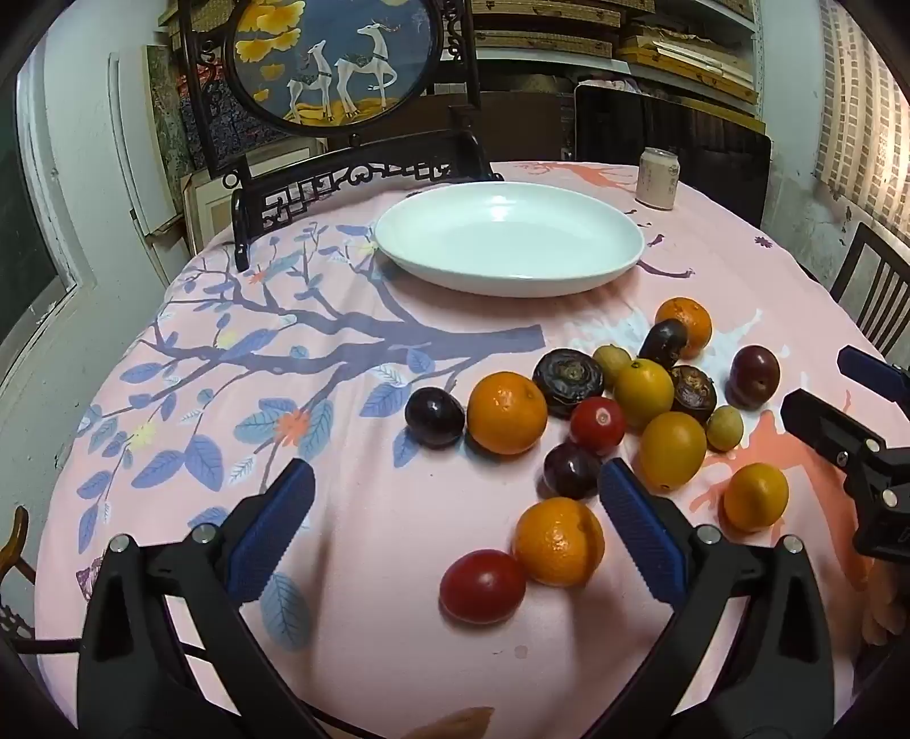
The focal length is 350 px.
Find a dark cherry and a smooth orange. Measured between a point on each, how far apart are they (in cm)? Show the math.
Dark cherry: at (434, 416), depth ~ 16.6 cm
Smooth orange: at (507, 409), depth ~ 15.5 cm
Offset across the image ~ 3.4 cm
Depth offset = 16.6 - 15.5 = 1.1 cm
Distance = sqrt(offset across the image**2 + depth offset**2) = sqrt(3.4**2 + 1.1**2) = 3.6 cm
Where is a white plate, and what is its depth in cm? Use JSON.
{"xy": [510, 240], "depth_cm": 33.5}
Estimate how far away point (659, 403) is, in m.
0.158
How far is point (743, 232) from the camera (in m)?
0.369
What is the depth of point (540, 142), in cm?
102.0
